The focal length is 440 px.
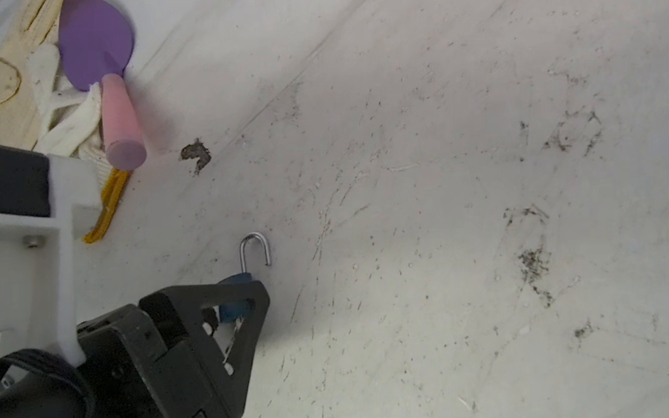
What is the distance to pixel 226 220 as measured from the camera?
0.32 m

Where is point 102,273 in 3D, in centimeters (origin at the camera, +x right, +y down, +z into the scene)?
(-17.8, 4.7, 37.3)

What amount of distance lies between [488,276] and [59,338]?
190 mm

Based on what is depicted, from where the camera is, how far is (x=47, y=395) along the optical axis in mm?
179

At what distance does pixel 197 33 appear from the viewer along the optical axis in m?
0.38

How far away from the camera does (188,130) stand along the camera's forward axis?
0.36 metres

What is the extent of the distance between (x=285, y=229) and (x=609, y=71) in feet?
0.68

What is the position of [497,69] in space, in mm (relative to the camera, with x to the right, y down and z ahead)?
(94, -75, 240)

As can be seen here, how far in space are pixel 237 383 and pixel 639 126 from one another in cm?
22.8

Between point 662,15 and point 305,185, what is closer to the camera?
point 662,15

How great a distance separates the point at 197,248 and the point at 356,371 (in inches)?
5.80

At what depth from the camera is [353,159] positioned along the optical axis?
0.908 feet

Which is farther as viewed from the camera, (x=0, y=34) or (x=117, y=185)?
(x=0, y=34)

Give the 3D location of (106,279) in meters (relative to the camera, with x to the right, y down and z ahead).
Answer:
(-0.172, 0.051, 0.369)

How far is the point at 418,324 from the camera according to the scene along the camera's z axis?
0.768 ft

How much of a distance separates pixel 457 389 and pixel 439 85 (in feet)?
0.53

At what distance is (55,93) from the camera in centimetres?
41.6

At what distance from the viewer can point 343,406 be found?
247mm

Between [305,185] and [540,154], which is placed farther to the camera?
[305,185]

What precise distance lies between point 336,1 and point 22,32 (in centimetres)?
37.0

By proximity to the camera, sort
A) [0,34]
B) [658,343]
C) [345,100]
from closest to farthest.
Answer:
[658,343] < [345,100] < [0,34]

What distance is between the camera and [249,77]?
1.108 ft

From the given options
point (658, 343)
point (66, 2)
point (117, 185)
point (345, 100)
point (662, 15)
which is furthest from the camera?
point (66, 2)
